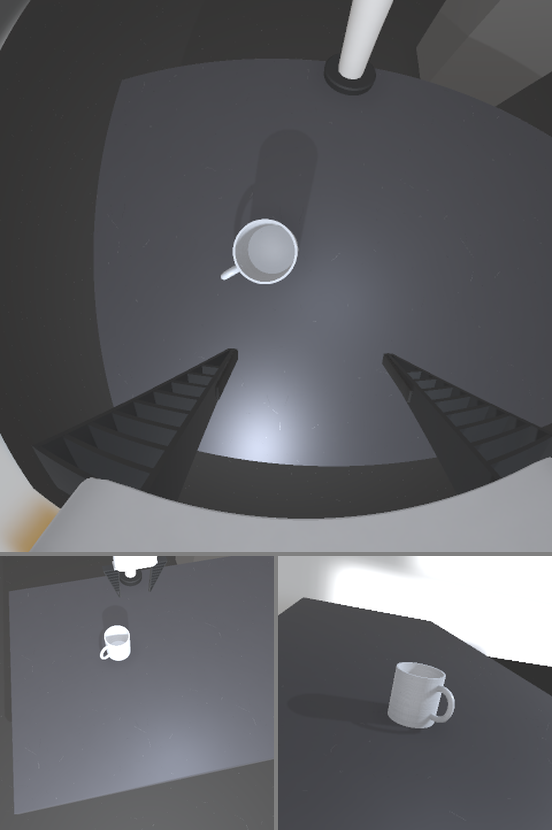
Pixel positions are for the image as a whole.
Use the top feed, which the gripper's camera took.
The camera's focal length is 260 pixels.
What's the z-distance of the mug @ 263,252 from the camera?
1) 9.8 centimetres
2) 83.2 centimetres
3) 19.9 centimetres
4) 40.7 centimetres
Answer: 4
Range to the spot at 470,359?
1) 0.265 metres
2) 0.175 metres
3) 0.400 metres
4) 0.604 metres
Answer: 3
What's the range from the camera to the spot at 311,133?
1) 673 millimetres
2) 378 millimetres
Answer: 2
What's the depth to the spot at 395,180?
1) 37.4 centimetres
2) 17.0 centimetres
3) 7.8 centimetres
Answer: 1
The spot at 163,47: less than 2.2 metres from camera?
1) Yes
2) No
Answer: 1
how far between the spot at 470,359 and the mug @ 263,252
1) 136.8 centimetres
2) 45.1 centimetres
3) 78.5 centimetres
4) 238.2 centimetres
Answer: 2
